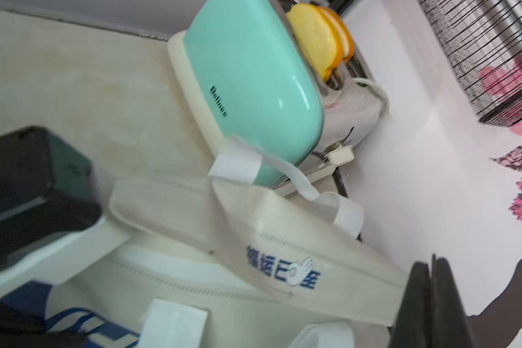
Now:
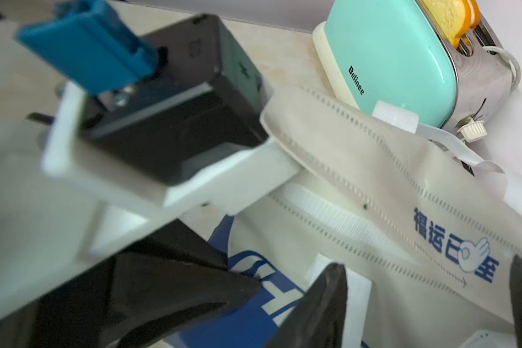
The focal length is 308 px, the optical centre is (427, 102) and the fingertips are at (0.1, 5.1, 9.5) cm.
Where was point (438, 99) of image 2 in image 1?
[305, 129]
